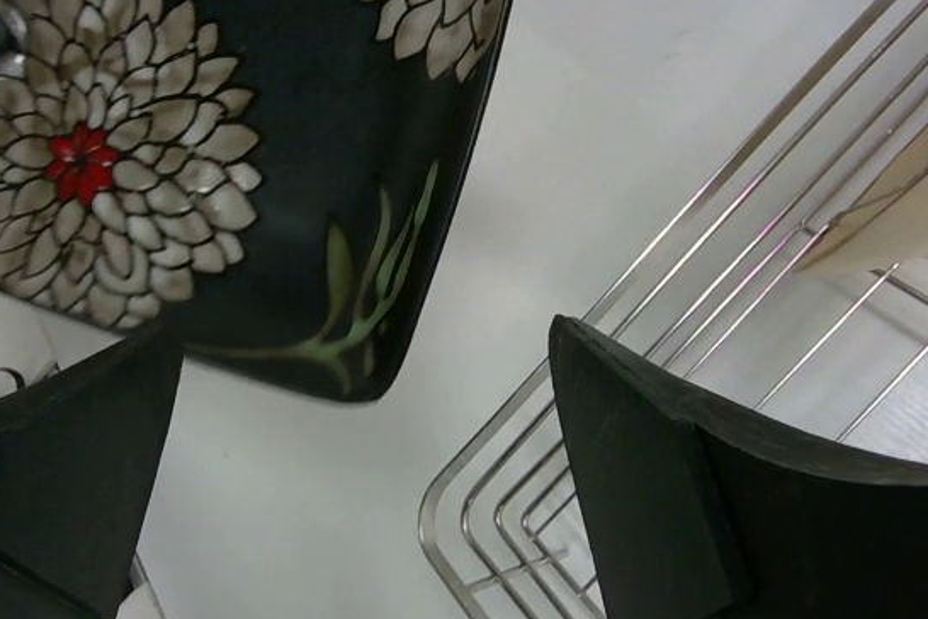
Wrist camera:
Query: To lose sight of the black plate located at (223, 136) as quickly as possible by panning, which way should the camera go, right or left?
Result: right
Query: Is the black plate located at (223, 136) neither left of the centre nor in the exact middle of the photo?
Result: no
